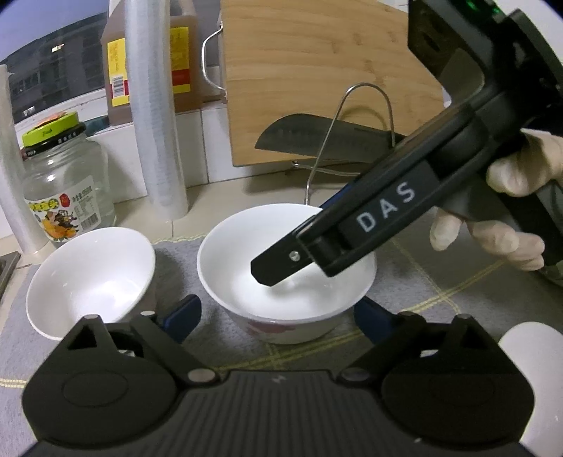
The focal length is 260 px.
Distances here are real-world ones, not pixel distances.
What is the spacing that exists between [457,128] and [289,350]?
0.496 feet

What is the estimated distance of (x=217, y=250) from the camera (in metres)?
0.176

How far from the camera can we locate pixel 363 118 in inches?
11.56

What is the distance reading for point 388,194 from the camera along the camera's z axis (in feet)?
0.242

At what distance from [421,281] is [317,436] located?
20.5cm

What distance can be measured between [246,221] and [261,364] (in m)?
0.101

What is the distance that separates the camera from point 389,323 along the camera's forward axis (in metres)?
0.102

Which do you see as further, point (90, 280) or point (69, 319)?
point (90, 280)

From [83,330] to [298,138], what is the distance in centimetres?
26.1

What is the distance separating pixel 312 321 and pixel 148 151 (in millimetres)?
226

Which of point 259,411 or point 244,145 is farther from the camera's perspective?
point 244,145

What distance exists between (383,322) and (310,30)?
315 mm

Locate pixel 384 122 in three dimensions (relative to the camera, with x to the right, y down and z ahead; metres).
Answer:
(0.139, -0.151, 0.305)

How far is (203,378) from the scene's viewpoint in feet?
0.185

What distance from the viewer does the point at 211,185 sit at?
1.169 feet

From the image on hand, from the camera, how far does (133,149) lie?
290mm

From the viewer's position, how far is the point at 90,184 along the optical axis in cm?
21.1

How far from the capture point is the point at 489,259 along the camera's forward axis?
0.225 meters

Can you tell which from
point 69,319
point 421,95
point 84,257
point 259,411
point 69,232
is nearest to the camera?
point 259,411

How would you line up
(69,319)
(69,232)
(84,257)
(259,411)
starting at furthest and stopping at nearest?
(69,232), (84,257), (69,319), (259,411)

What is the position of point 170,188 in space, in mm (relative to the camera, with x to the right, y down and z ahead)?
(-117, -52, 265)

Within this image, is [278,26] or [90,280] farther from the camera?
[278,26]

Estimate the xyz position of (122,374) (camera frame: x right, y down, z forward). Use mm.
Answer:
(-40, 35, 51)
